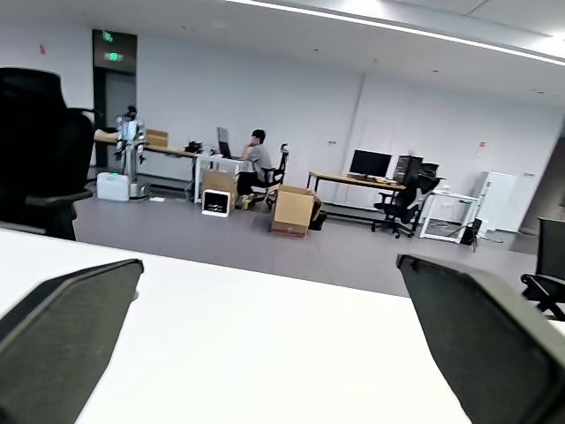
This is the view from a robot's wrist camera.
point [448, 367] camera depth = 7.1 centimetres
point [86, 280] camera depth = 7.0 centimetres
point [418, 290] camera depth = 8.7 centimetres
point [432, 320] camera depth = 8.0 centimetres
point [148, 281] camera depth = 40.5 centimetres
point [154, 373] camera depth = 25.8 centimetres
